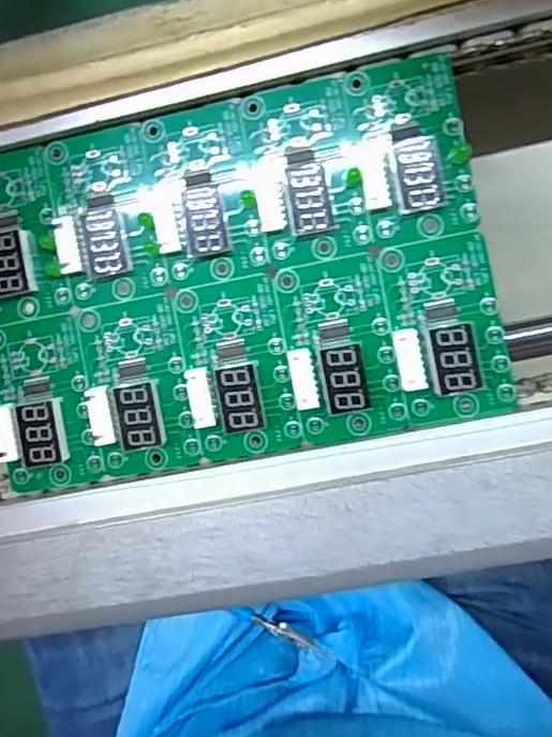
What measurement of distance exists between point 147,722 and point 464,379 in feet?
0.95

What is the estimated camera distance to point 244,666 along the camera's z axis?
364 millimetres

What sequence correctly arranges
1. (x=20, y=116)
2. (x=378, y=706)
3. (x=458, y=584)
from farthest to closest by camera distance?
1. (x=458, y=584)
2. (x=378, y=706)
3. (x=20, y=116)

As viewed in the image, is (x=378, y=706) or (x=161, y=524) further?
(x=378, y=706)

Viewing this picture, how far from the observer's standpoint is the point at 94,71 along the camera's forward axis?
0.644 ft

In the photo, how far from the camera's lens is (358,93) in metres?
0.21

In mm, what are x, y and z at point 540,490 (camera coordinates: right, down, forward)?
(84, 38, 210)

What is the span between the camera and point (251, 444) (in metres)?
0.22

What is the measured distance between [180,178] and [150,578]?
14.0 cm

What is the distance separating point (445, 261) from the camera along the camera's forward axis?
0.21 metres

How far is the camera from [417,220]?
0.21m

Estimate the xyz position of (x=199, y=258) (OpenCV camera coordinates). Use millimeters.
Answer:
(-27, -40, 215)

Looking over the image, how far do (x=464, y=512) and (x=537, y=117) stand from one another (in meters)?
0.27

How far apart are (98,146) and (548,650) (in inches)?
14.44

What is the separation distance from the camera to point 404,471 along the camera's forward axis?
212 millimetres

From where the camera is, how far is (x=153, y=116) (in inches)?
8.31

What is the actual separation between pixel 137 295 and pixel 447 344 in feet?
0.36

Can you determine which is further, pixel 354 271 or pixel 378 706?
pixel 378 706

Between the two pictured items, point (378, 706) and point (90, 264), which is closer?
point (90, 264)

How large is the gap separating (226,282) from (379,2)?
105 mm

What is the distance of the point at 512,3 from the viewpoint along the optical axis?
0.20 metres

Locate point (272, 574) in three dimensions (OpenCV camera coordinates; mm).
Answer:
(-2, 68, 215)

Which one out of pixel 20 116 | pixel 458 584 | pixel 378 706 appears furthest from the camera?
pixel 458 584
